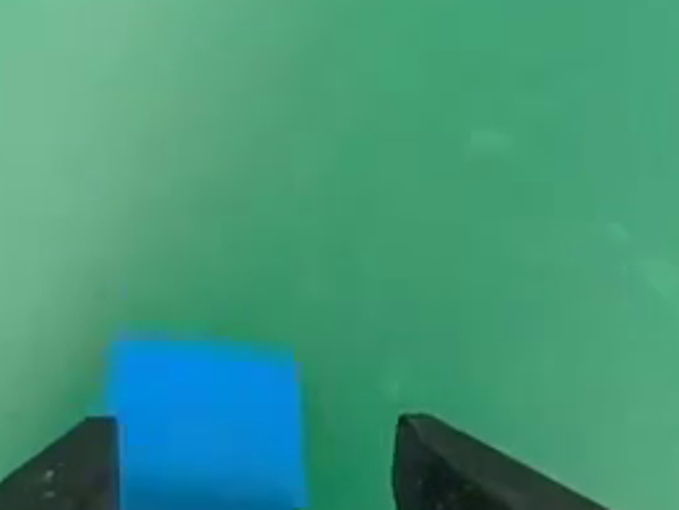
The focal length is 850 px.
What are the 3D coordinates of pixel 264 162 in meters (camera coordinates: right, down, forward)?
(-0.014, -0.016, 0.149)

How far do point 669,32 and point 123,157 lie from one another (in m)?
0.103

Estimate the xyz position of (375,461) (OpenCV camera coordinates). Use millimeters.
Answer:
(6, 36, 149)

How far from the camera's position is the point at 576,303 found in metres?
0.162

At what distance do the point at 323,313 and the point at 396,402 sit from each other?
0.066ft

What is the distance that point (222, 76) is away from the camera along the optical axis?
148mm

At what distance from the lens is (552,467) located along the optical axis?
6.23 inches

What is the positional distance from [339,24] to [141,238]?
52 mm

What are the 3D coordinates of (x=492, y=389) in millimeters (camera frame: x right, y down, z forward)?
(26, 24, 156)

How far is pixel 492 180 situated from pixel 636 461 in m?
0.057

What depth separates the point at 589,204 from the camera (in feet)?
0.540

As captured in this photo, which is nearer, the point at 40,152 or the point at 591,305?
the point at 40,152

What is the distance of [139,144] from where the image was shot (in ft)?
0.468

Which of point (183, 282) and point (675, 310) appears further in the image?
point (675, 310)

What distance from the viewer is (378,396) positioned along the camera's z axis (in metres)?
0.150

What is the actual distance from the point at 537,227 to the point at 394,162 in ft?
0.094

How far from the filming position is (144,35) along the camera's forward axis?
5.70 inches

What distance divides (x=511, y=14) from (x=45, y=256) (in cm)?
9.4

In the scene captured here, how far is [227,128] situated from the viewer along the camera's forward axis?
0.483 ft

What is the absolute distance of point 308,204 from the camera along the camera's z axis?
0.492ft
